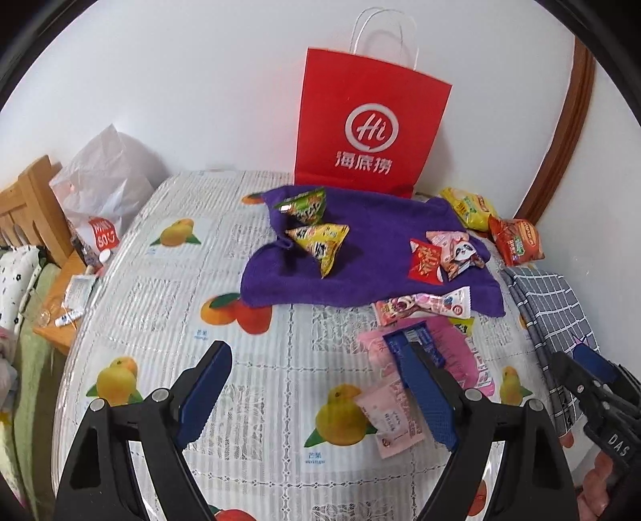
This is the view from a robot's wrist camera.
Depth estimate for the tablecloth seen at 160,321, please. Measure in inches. It's 9.6 in away.
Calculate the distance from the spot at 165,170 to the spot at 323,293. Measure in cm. approx 49.7 cm
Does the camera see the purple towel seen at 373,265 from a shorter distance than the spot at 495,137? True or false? True
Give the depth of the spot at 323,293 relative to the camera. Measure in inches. It's roughly 10.7 in from the lens.
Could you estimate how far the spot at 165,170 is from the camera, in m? Looks like 0.463 m.
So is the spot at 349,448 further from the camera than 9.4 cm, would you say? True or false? True
